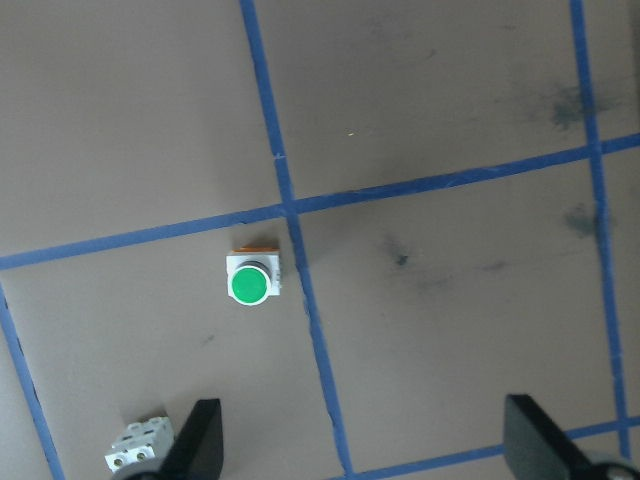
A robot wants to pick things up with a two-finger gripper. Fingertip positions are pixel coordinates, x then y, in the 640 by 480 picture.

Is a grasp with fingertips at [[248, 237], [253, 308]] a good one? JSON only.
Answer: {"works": true}

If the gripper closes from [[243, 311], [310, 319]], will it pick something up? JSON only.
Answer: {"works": false, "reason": "slips"}

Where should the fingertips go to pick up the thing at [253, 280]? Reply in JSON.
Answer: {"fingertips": [[211, 253], [294, 293]]}

